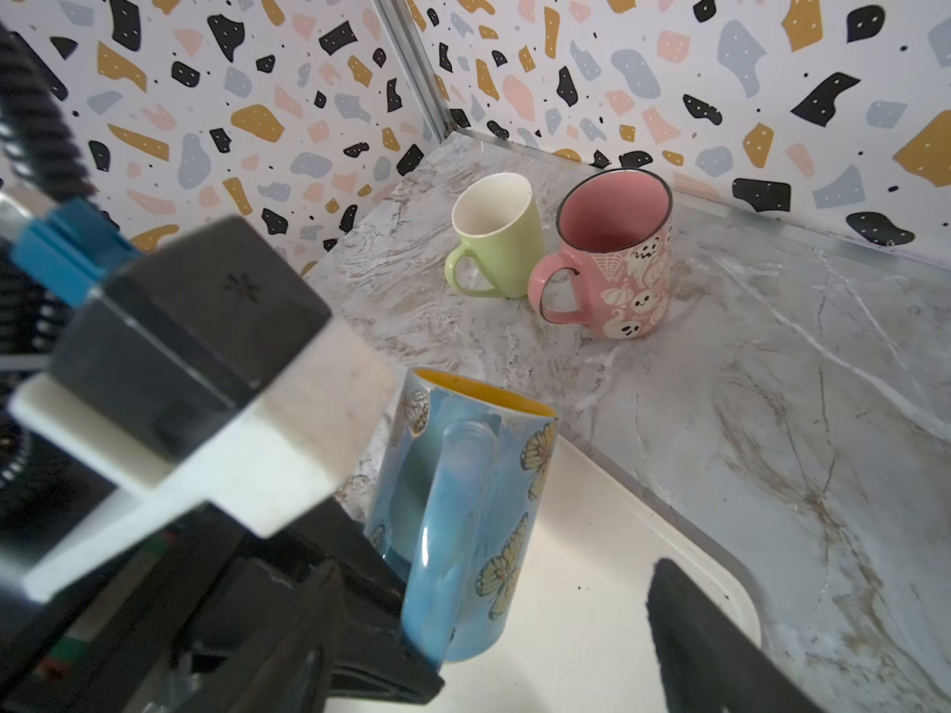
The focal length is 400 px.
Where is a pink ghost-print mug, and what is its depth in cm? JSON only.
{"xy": [614, 216], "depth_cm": 35.1}
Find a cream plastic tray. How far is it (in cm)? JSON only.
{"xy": [570, 657], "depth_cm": 27.5}
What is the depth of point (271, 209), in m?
0.615
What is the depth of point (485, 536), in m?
0.170
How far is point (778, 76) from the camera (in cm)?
33.3
